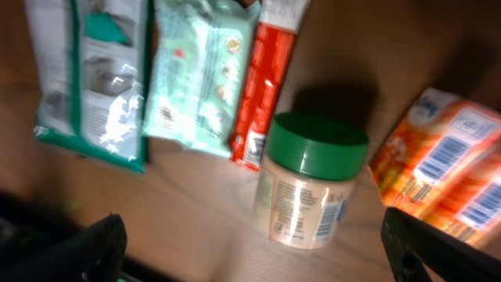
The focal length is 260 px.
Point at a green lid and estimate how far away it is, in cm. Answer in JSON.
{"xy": [317, 147], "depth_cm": 14.5}
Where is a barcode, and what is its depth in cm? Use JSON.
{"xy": [449, 151], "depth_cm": 13.8}
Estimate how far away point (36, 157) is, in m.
0.323
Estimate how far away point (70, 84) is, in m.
0.245
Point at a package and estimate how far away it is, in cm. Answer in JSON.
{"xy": [207, 27], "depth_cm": 18.5}
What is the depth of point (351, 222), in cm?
22.7
